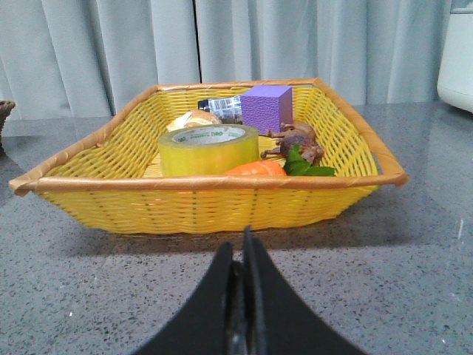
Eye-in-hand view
Does the tape @ (210, 149) lie within 42 centimeters of the gripper's fingertips in a direct line?
A: Yes
B: No
A
How far should the tape @ (210, 149) move left/right, up/down and forward/back, in the camera's frame, to reach where the purple block @ (267, 108) is?
A: 7.1 centimeters to the right, 6.7 centimeters up, 16.3 centimeters forward
B: 7.1 centimeters to the right, 6.7 centimeters down, 16.3 centimeters forward
C: 7.1 centimeters to the left, 6.7 centimeters up, 16.3 centimeters forward
D: 7.1 centimeters to the left, 6.7 centimeters down, 16.3 centimeters forward
A
Does the orange carrot @ (255, 168) show up to the right of the hand in the frame?
A: Yes
B: No
A
Look at the orange carrot @ (255, 168). Is the purple block @ (267, 108) farther from the camera than that, or closer?
A: closer
B: farther
B
I need the image direction: is the orange carrot @ (255, 168) up or down from the purple block @ (267, 108) in this shot?
A: down
B: up
A
